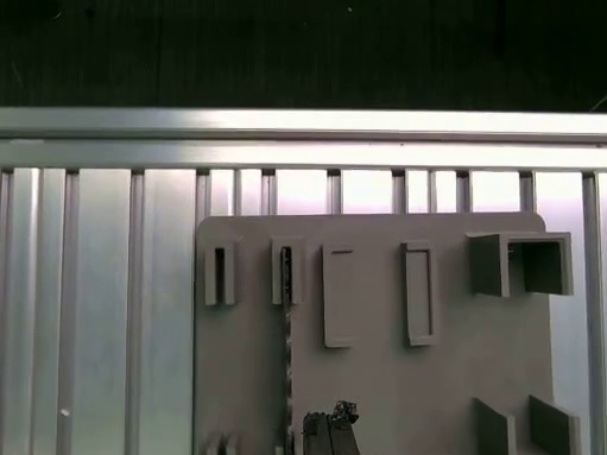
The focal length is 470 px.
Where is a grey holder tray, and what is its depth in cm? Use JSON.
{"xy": [419, 318], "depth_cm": 26.6}
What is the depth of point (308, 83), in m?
1.101
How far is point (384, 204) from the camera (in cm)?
28.5
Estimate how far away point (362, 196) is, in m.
0.285
